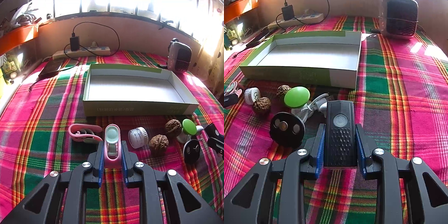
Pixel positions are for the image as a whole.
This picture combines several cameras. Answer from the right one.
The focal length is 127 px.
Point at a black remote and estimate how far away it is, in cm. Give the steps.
Location: (340, 132)
Edge pixels: (325, 133), (355, 133)
Size in the image = 355 - 325 = 30 px
True size ≈ 2.5 cm
Distance from the camera = focal length * true size / size in the image = 127 * 2.5 / 30 = 10.6 cm
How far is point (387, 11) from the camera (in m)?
0.260
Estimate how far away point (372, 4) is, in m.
0.444
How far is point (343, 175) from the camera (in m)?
0.114
